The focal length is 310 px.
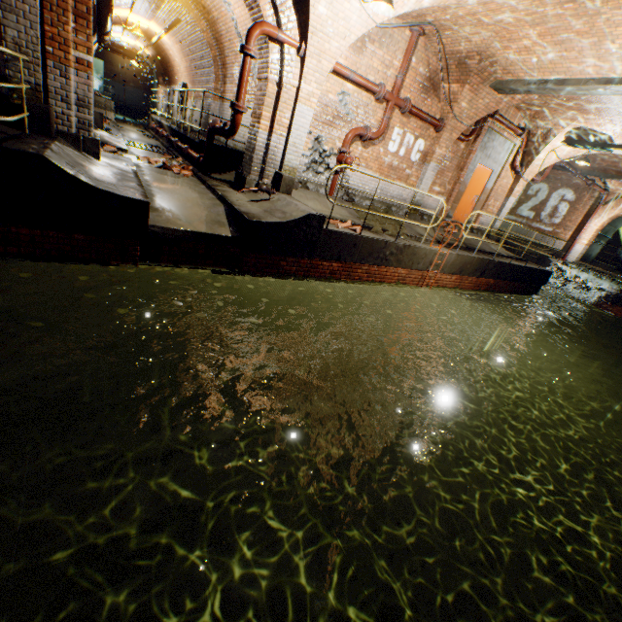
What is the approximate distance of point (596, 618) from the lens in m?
6.37

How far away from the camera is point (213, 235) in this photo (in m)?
5.87

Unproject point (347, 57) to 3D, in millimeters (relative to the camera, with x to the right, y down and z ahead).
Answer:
(866, -6013, 7387)

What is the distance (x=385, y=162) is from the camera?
9.40m

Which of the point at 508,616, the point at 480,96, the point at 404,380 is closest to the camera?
the point at 508,616

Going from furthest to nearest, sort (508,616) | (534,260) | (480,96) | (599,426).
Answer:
1. (534,260)
2. (599,426)
3. (480,96)
4. (508,616)

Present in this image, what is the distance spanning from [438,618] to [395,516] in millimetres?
1797

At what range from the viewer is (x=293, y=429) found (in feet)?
26.4

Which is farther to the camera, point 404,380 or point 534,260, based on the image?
point 534,260

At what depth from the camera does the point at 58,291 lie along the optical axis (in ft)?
16.4

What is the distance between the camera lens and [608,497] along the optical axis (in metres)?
9.82

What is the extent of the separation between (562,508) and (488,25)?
12.5 meters

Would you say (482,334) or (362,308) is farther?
(482,334)

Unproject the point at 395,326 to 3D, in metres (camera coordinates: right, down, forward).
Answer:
(2.74, 0.49, 10.12)

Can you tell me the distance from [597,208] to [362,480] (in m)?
20.5

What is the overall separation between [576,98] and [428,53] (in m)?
4.32

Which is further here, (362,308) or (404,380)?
(404,380)

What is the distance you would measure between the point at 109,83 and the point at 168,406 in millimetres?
33303

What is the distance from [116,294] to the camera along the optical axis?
546cm

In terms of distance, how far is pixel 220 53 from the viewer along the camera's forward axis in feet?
36.0

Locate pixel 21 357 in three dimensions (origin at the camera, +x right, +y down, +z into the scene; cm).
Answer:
(-488, 78, 525)

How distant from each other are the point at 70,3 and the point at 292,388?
8.66m

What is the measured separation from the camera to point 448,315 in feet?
37.6
